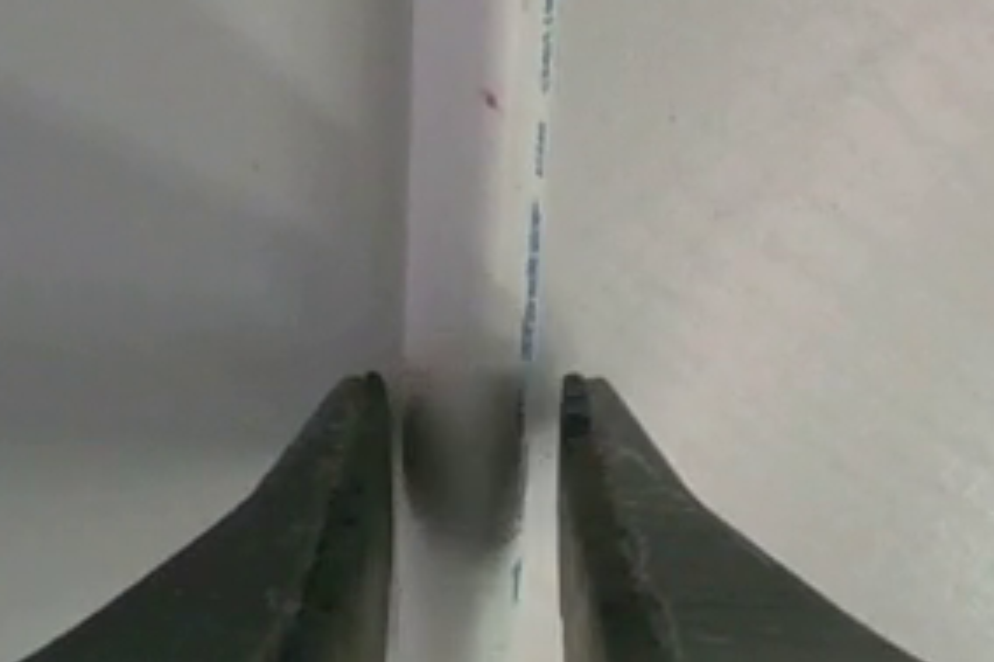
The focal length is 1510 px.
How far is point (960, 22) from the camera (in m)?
0.148
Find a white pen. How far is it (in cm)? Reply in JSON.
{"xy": [477, 131], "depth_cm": 13.9}
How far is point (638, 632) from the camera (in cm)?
9.0
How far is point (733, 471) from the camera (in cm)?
15.9
